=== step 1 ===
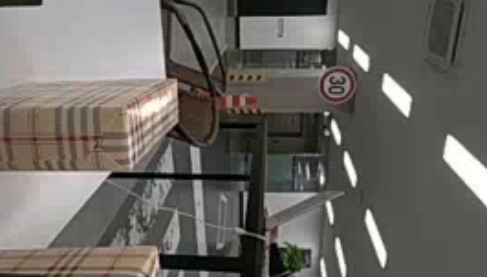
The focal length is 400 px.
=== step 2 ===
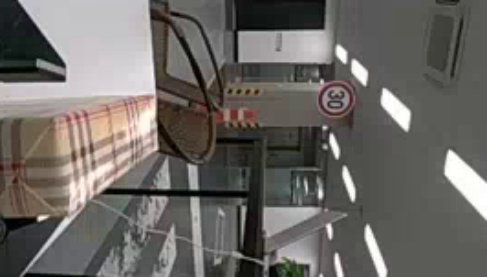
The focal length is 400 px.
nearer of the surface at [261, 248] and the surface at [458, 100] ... surface at [261, 248]
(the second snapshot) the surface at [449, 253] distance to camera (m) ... 3.87
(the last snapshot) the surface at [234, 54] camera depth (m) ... 10.97
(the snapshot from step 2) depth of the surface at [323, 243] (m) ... 11.40
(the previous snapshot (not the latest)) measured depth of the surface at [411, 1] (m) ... 5.04
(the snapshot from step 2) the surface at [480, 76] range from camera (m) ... 3.34
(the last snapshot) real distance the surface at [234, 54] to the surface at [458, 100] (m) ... 7.85
